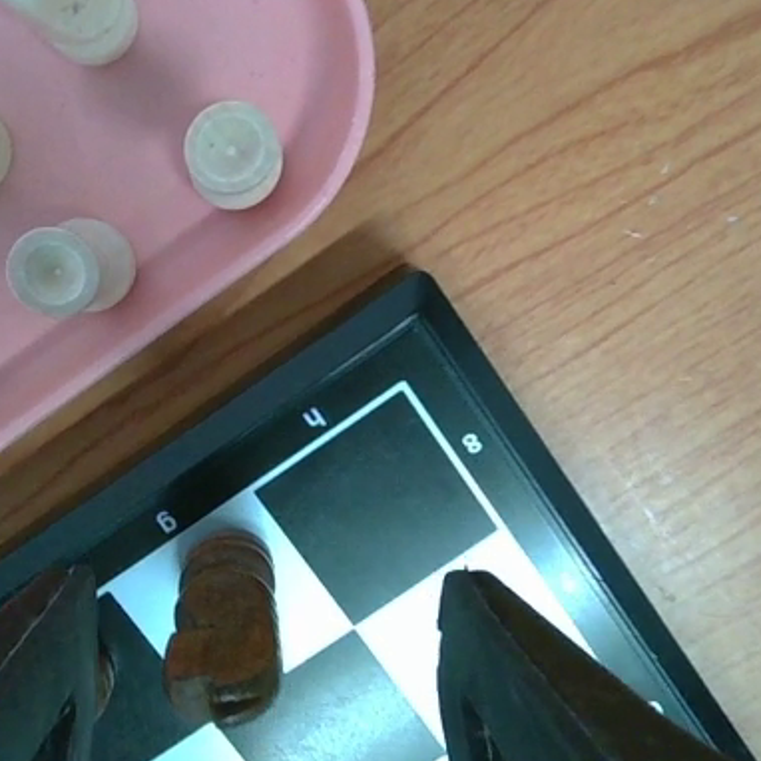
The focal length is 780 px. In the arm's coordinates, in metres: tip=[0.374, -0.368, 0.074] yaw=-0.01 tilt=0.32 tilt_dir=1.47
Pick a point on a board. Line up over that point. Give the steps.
Board: at (381, 461)
Where the gripper would land: (264, 504)
Offset right in the image ≈ 0.021 m
Offset up in the image ≈ 0.008 m
Image right, in the arm's axes = (cos(yaw), sin(yaw)) = (cos(-0.01), sin(-0.01)) = (1.000, -0.010)
Image up, in the arm's axes = (-sin(yaw), cos(yaw)) = (0.010, 1.000)
Move = offset right × image right + offset up × image up = 0.021 × (1.000, -0.010) + 0.008 × (0.010, 1.000) = (0.021, 0.008) m
Target = tip + move = (0.374, -0.368) + (0.021, 0.008) = (0.395, -0.360) m
Distance to move = √(0.021² + 0.008²) = 0.022 m
Lined up before moving (within 0.02 m)? 0.022 ≥ 0.02, so no
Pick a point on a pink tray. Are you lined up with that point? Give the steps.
Pink tray: at (253, 14)
Where the gripper would land: (264, 504)
Offset right in the image ≈ -0.001 m
Offset up in the image ≈ 0.087 m
Image right, in the arm's axes = (cos(yaw), sin(yaw)) = (cos(-0.01), sin(-0.01)) = (1.000, -0.010)
Image up, in the arm's axes = (-sin(yaw), cos(yaw)) = (0.010, 1.000)
Move = offset right × image right + offset up × image up = -0.001 × (1.000, -0.010) + 0.087 × (0.010, 1.000) = (0.000, 0.087) m
Target = tip + move = (0.374, -0.368) + (0.000, 0.087) = (0.374, -0.281) m
Distance to move = √(0.000² + 0.087²) = 0.087 m
Lined up (within 0.02 m)? 0.087 ≥ 0.02, so no
